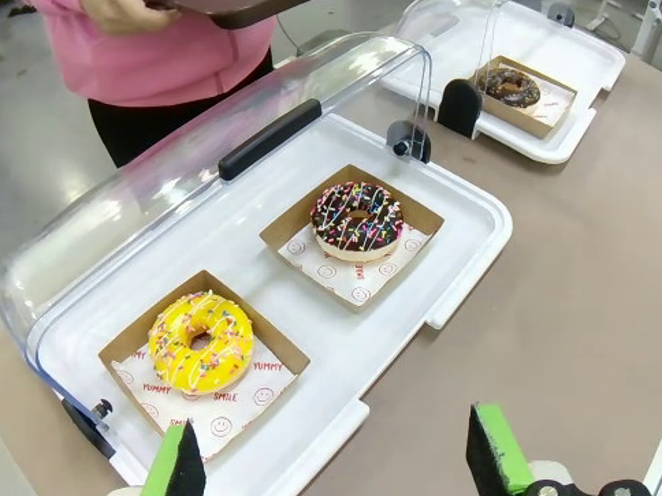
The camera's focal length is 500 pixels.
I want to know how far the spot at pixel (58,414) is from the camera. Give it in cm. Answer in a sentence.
In camera coordinates, the spot at pixel (58,414) has a depth of 40.2 cm.
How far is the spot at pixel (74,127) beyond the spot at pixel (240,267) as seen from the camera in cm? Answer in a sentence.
Behind the spot at pixel (240,267), at a greater camera distance, sits the spot at pixel (74,127), by 160.4 cm.
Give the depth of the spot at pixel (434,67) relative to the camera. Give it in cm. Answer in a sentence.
The spot at pixel (434,67) appears at a camera distance of 63.0 cm.
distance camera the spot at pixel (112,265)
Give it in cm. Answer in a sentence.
The camera's distance to the spot at pixel (112,265) comes out to 28.8 cm.
